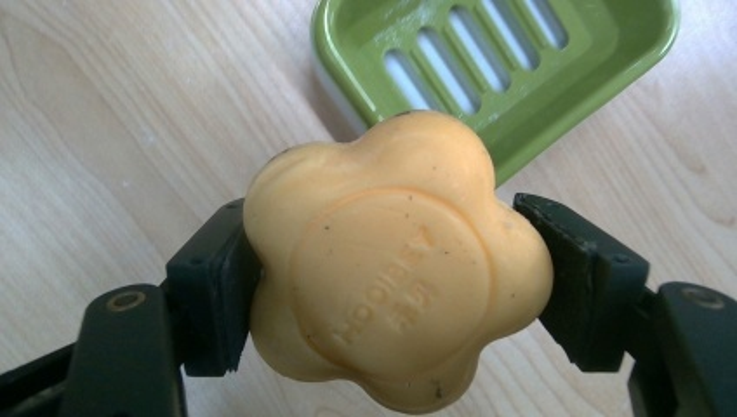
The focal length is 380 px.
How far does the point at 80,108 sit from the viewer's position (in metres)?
0.148

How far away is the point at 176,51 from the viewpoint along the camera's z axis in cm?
15.2

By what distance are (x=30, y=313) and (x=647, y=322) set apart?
202 mm

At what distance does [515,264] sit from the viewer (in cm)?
6.2

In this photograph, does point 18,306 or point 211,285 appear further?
point 18,306

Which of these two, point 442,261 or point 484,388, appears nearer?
point 442,261

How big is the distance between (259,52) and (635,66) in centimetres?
14.3

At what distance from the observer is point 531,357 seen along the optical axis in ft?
0.588

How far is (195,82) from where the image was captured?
154mm

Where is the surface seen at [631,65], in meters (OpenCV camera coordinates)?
(0.095, -0.052, 0.135)

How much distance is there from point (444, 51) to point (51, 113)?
157mm

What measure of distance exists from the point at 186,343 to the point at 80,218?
0.401 ft

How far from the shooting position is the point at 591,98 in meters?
0.133

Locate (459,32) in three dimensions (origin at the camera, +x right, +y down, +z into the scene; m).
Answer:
(0.037, -0.071, 0.150)

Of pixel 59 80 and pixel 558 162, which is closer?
pixel 59 80

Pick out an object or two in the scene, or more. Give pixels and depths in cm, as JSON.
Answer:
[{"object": "orange flower-shaped soap", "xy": [395, 261], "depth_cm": 5.6}]

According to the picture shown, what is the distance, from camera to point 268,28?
0.157 metres

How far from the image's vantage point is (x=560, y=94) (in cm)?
14.8
